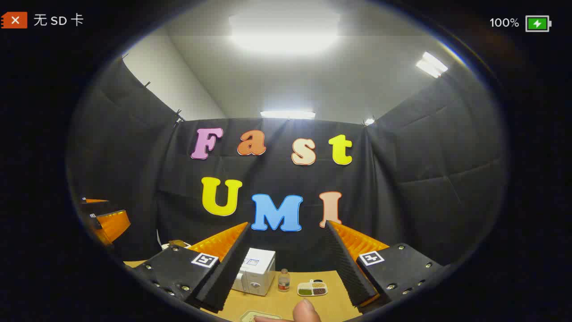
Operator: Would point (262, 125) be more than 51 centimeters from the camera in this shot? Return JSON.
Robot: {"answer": true}
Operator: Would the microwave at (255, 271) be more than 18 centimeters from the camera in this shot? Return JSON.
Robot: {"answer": true}
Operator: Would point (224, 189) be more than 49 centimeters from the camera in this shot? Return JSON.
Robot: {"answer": true}
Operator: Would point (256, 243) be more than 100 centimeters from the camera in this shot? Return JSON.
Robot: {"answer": false}
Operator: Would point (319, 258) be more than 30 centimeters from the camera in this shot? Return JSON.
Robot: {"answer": true}
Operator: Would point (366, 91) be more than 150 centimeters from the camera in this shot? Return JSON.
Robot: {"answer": true}
